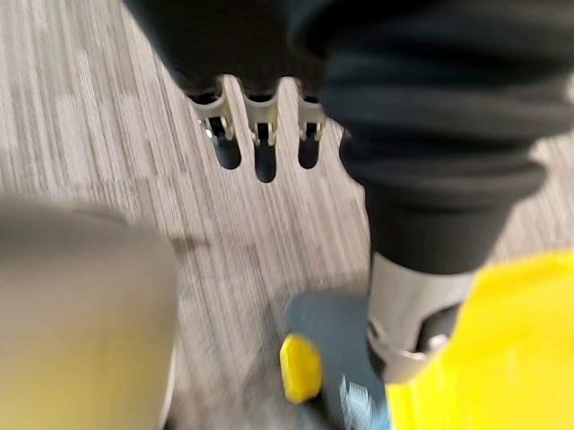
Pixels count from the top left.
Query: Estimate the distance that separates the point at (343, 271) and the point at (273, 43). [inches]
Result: 24.1
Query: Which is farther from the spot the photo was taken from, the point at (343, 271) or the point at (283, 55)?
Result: point at (343, 271)
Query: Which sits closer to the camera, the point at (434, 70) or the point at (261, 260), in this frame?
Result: point at (434, 70)
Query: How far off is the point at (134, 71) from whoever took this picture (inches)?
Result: 21.3
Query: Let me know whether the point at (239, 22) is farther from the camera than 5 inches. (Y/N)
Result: N
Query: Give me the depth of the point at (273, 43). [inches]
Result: 3.0
